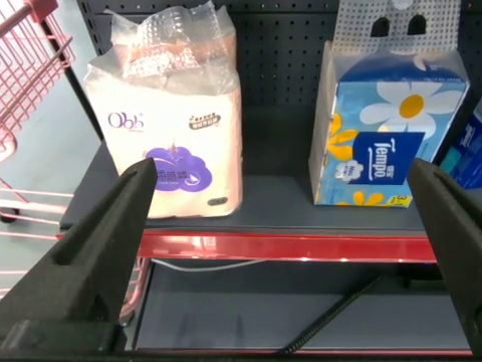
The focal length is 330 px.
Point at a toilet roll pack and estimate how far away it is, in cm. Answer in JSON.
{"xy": [163, 85], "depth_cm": 32.8}
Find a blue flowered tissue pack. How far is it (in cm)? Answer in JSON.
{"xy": [393, 86], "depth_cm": 31.7}
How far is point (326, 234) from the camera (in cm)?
42.3
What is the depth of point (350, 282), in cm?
78.1
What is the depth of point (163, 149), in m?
0.361
